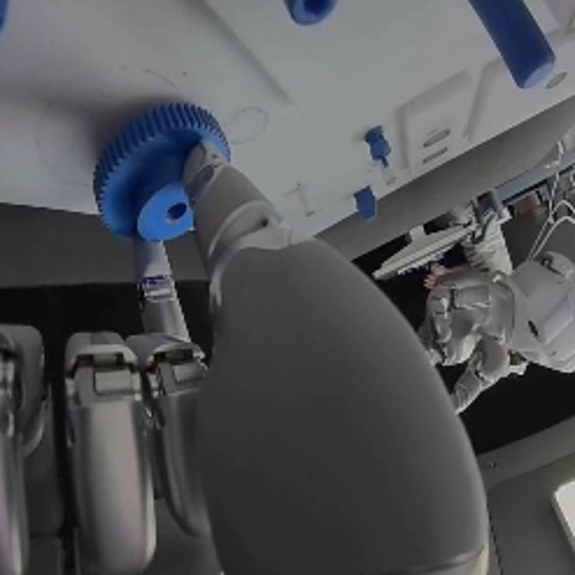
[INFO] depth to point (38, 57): 0.062 meters.
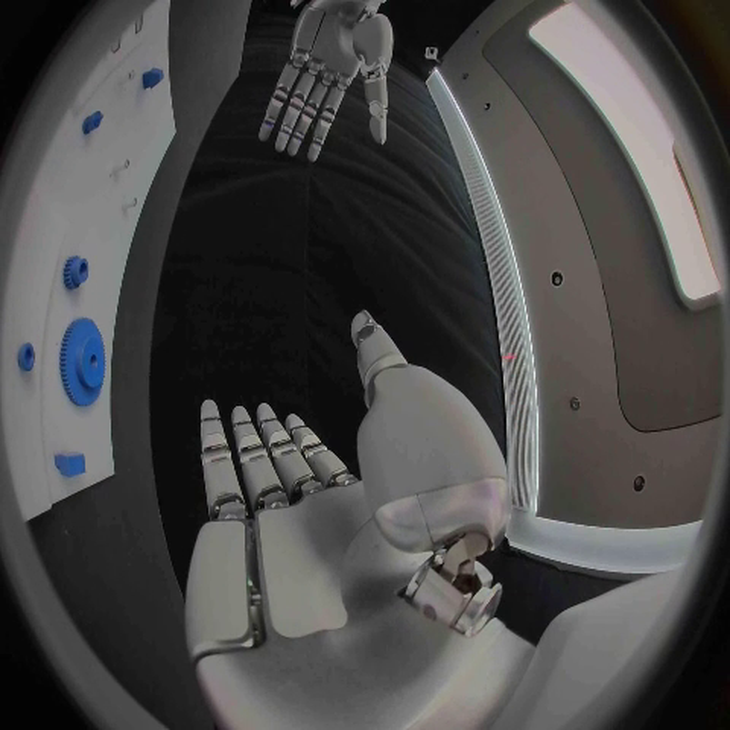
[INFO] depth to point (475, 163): 1.212 meters.
